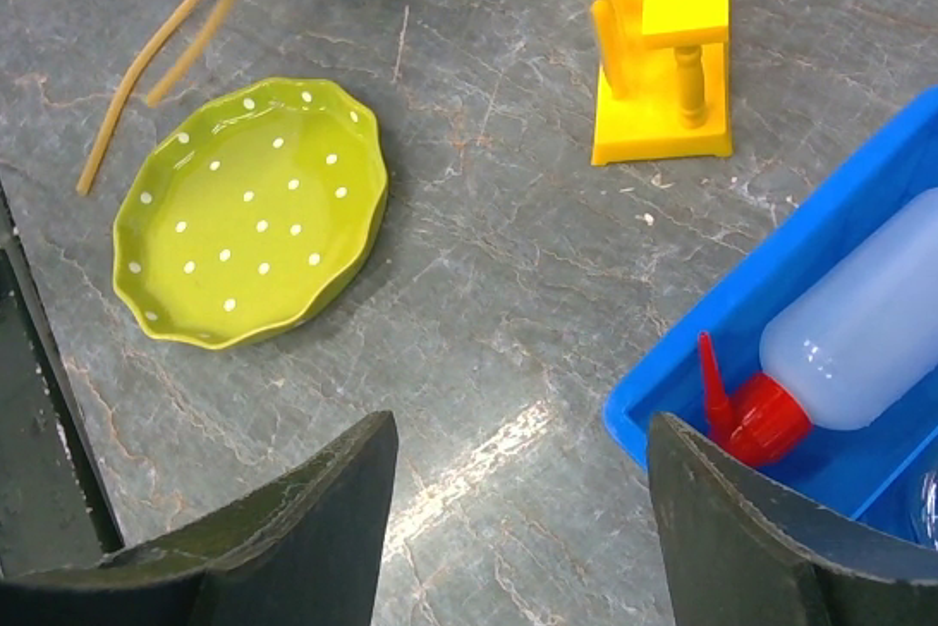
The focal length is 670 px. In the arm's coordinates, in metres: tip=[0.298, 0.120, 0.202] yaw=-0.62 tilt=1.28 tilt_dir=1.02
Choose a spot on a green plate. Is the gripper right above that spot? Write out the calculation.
Green plate: at (248, 220)
Where the gripper would land: (612, 540)
Offset right in the picture ~ -0.224 m
Offset up in the picture ~ 0.205 m
Picture right, in the arm's axes = (cos(yaw), sin(yaw)) = (cos(-0.62), sin(-0.62)) = (0.814, -0.581)
Picture up, in the arm's axes = (-sin(yaw), cos(yaw)) = (0.581, 0.814)
Move = offset right * picture right + offset up * picture up = -0.224 * (0.814, -0.581) + 0.205 * (0.581, 0.814) = (-0.063, 0.297) m
New position = tip + move = (0.298, 0.120) + (-0.063, 0.297) = (0.235, 0.417) m
Length of the move = sqrt((-0.063)**2 + 0.297**2) = 0.304 m
Lined up (within 0.02 m)? 0.304 >= 0.02, so no
